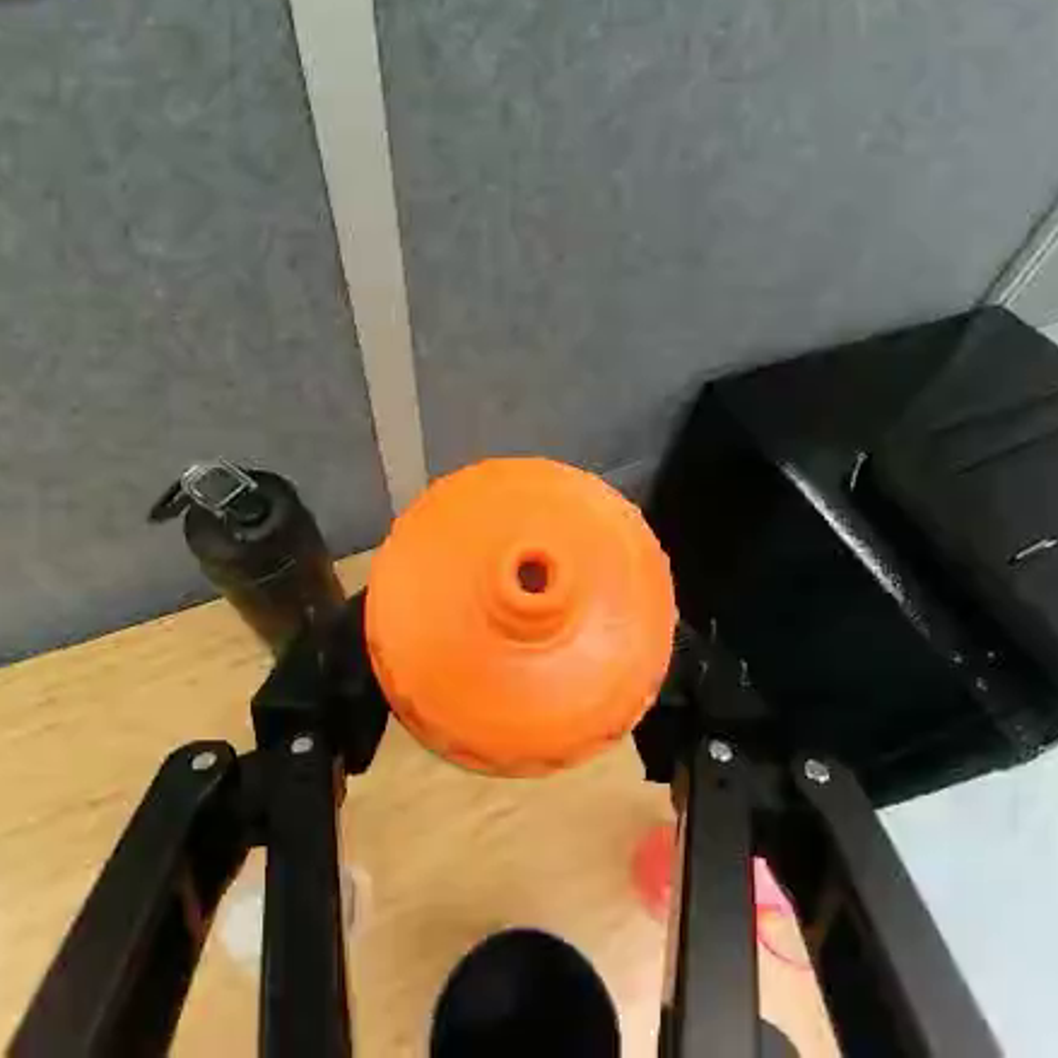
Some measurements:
From the bottle at column 254, row 538, how far is the orange lid at column 521, row 594?
[A] 0.405 metres
[B] 0.614 metres
[C] 0.268 metres
[C]
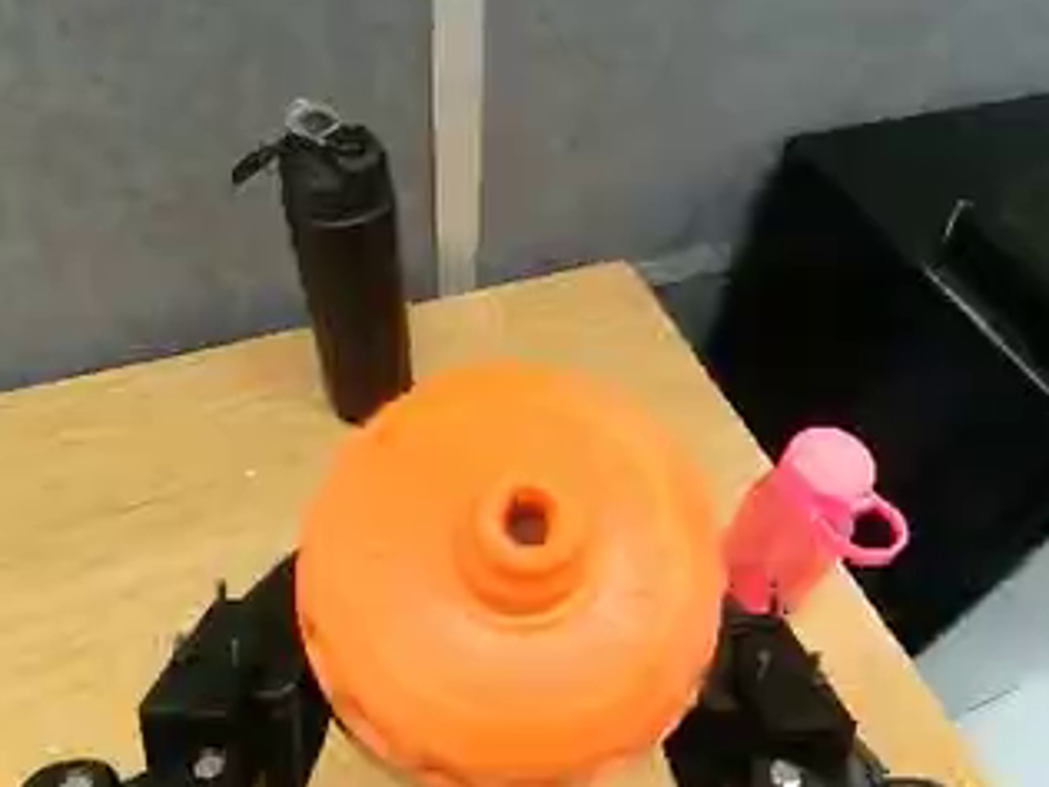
From the black bottle at column 336, row 171, how far is the pink bottle at column 791, row 526?
[A] 0.334 metres
[B] 0.163 metres
[C] 0.080 metres
[A]
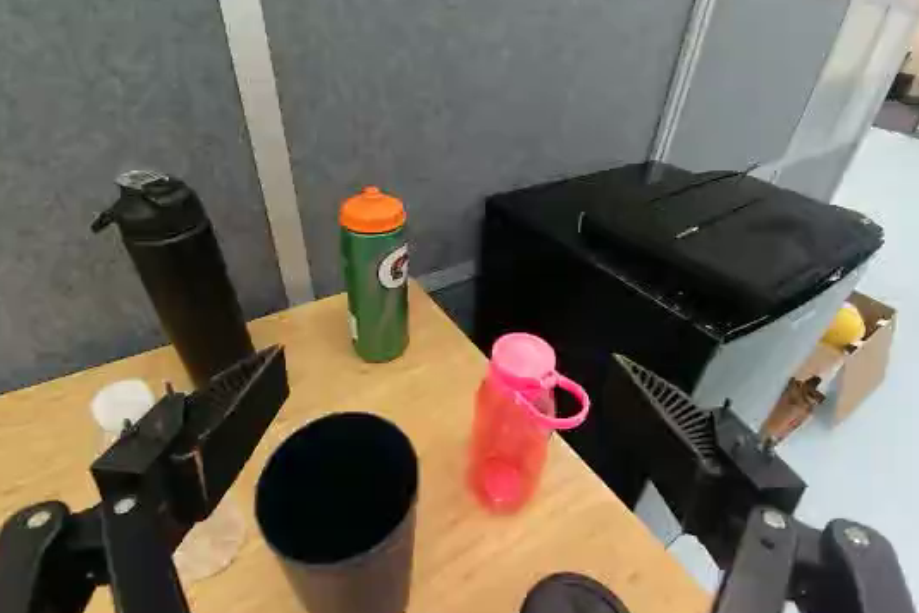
From the black bottle at column 160, row 217, how far is the green bottle at column 370, row 217?
[A] 0.341 metres
[B] 0.096 metres
[C] 0.051 metres
[D] 0.181 metres
[D]
